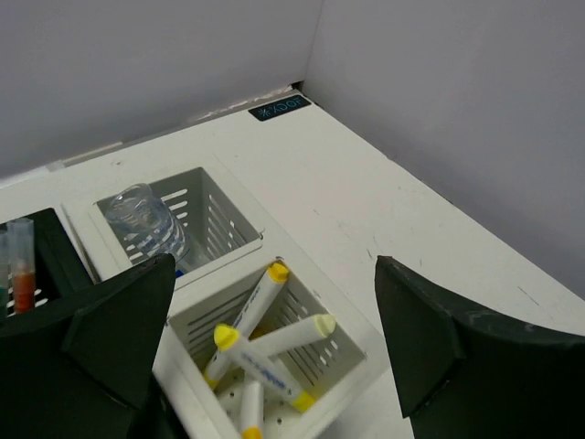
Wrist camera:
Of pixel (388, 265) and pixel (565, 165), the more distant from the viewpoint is pixel (565, 165).
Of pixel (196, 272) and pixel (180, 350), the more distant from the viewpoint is pixel (196, 272).
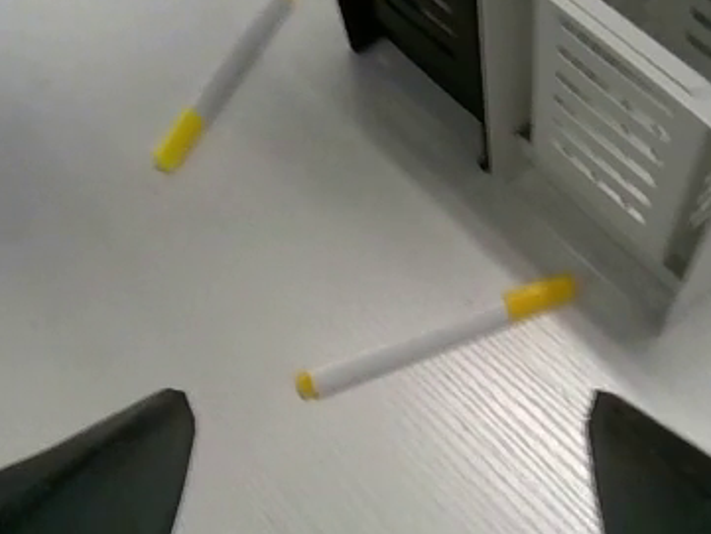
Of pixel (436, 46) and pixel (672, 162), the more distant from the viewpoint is pixel (436, 46).
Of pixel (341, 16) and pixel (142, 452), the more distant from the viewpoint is pixel (341, 16).
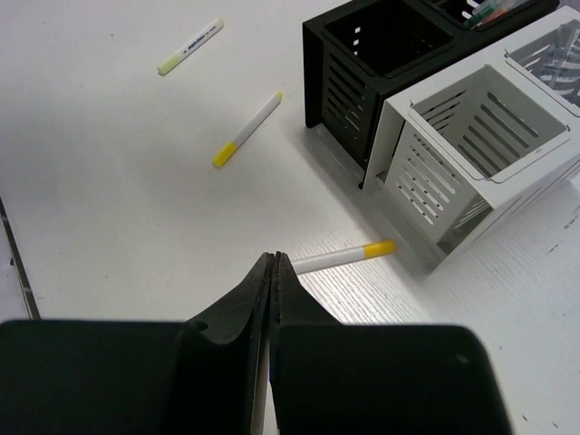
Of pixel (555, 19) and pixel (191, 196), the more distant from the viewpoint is pixel (191, 196).
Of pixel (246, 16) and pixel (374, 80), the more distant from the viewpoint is pixel (246, 16).
